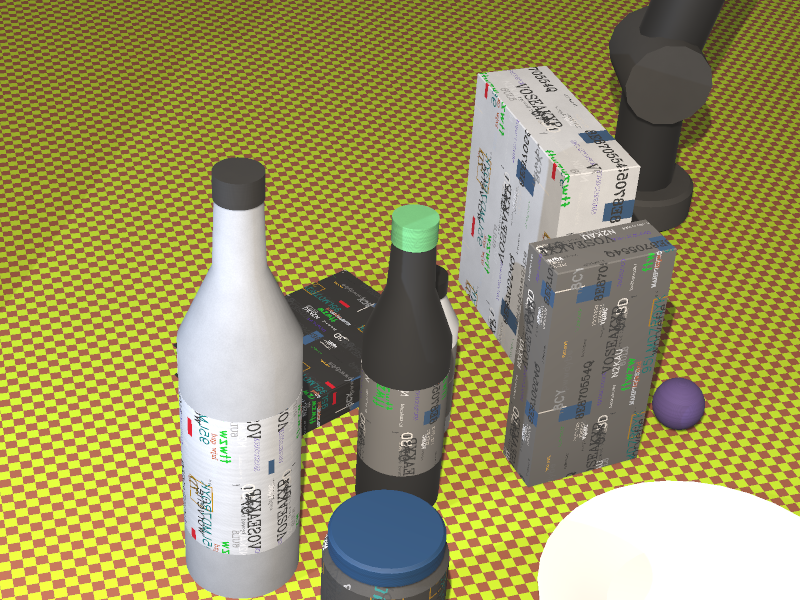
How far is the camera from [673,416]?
110.6cm

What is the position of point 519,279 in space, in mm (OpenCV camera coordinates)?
(93, -16, 1145)

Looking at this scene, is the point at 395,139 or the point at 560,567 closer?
the point at 560,567

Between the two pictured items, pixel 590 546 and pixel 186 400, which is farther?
pixel 590 546

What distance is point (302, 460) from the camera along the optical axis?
3.532 ft

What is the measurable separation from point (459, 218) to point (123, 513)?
47.7cm

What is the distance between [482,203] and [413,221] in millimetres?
284

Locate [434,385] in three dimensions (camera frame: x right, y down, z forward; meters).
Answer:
(0.023, 0.056, 0.972)

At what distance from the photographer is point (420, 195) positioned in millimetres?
1393

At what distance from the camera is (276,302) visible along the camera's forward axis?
2.826ft

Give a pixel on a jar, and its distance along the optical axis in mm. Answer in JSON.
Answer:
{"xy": [385, 549], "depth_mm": 860}

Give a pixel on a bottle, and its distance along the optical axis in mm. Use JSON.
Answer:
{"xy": [405, 367], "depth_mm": 955}

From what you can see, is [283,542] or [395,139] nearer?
[283,542]

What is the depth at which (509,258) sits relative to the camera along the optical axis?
3.799 ft

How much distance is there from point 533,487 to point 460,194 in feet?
1.343

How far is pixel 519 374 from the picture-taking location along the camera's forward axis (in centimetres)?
104.1

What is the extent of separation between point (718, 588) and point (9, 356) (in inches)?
22.38

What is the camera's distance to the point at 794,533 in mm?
1016

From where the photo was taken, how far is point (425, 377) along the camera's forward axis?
0.963 meters
